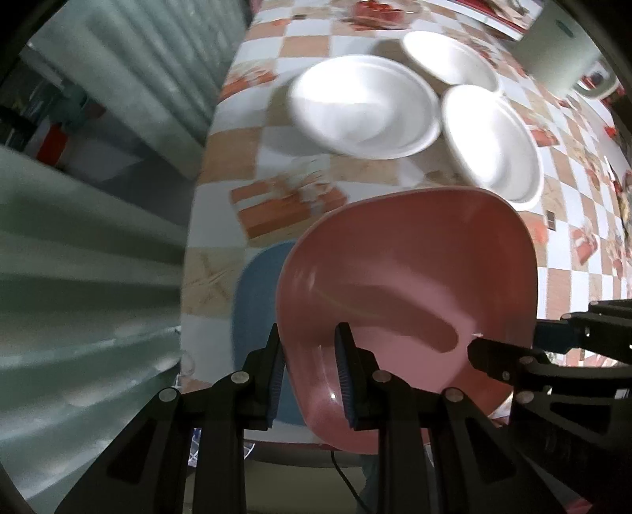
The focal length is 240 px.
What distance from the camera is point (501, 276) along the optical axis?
0.118 metres

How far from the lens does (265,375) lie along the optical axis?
3.19 inches

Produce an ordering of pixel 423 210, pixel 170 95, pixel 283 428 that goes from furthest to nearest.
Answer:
pixel 170 95 → pixel 283 428 → pixel 423 210

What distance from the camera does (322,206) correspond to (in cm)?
20.5

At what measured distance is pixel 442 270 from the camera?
0.420ft

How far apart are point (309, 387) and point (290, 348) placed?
3.0cm

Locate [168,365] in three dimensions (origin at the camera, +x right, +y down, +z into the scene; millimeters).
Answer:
(-392, 269, 544)

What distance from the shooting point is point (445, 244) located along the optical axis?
121 mm

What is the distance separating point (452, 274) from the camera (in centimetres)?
12.9

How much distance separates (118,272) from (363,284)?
0.498 meters

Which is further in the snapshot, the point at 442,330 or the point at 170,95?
the point at 170,95

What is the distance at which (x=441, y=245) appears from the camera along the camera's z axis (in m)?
0.121

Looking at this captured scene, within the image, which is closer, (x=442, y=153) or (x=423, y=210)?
(x=423, y=210)

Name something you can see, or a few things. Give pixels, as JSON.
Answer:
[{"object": "thin black cable", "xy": [346, 480]}]

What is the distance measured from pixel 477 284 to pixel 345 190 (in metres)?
0.132

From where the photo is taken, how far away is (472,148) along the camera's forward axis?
0.201 metres

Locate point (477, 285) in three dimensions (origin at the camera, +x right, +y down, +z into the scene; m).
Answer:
(0.106, 0.012, 0.129)

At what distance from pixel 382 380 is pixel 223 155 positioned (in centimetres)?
23.8
